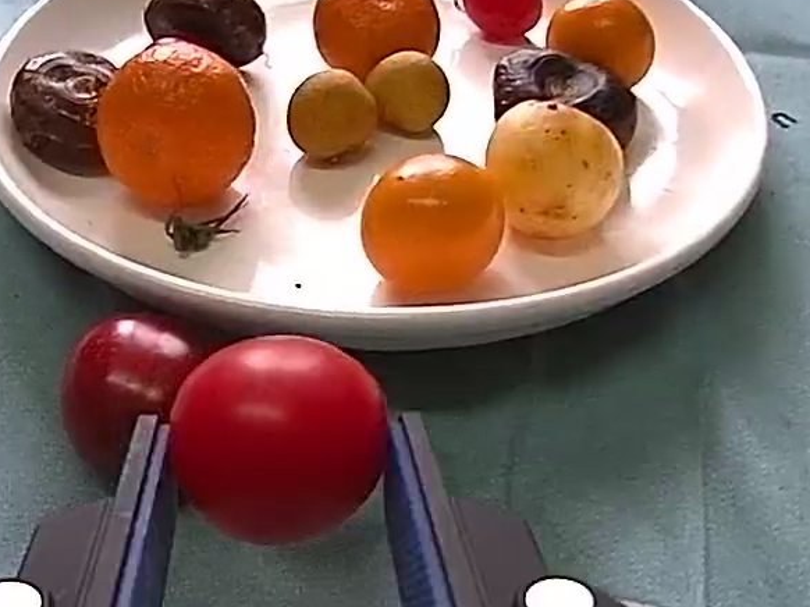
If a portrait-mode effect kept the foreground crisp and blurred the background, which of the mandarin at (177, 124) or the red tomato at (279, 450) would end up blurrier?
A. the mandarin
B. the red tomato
A
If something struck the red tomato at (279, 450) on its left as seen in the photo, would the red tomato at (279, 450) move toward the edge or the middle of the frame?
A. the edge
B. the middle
B
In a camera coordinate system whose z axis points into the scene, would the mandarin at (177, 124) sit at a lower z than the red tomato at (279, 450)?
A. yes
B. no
B
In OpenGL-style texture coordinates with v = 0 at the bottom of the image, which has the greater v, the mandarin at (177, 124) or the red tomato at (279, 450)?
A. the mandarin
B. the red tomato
A
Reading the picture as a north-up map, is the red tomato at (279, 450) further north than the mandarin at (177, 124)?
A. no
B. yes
A
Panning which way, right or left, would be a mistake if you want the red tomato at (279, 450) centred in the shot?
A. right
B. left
A
